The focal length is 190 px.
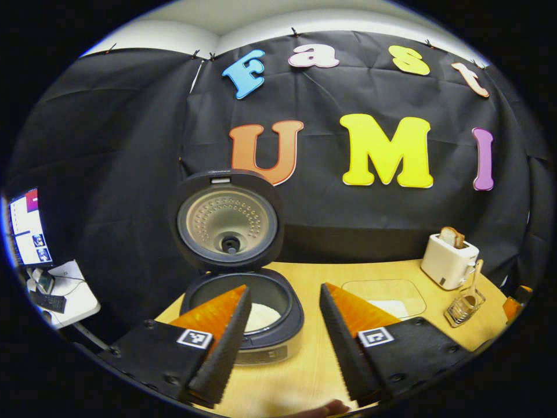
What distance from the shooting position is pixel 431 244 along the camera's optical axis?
1.545 ft

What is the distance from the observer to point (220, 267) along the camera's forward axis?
1.170 ft

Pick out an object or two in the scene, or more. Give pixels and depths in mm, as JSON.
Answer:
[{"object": "cooker", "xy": [288, 324], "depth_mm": 226}]

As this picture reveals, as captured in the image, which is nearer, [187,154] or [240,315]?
[240,315]

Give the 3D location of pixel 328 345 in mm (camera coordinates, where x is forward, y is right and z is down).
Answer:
(273, 99, 325)

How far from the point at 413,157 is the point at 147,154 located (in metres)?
1.077

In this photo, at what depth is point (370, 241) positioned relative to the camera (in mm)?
619

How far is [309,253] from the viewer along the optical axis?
704 mm

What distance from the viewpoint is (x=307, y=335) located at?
0.316 m

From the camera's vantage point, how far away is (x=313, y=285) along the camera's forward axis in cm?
53.7

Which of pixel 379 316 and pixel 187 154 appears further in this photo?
pixel 187 154

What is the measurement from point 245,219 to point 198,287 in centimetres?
18.0

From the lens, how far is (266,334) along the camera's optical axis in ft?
0.668

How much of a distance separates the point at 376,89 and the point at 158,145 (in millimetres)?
959

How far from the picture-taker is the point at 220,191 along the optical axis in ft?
0.973

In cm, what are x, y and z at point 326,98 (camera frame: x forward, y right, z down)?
(56.1, 17.4, -47.5)

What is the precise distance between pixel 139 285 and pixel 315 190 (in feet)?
3.199

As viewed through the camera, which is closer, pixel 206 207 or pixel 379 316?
pixel 379 316
